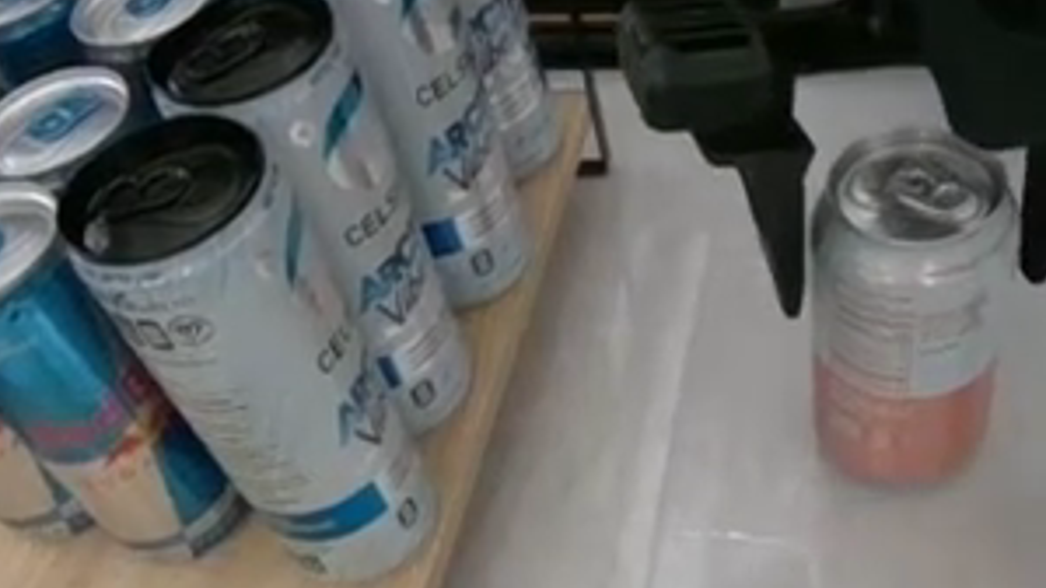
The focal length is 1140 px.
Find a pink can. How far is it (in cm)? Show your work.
Position in the image: (914, 225)
Edge pixels: (813, 308), (991, 308)
Size in pixels = 991 - 813 = 178 px
True size ≈ 5.5 cm
Distance = focal length × true size / size in pixels = 1140 × 5.5 / 178 = 35.2 cm
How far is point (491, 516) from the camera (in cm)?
44.8
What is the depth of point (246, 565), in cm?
39.5
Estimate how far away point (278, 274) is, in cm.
28.3
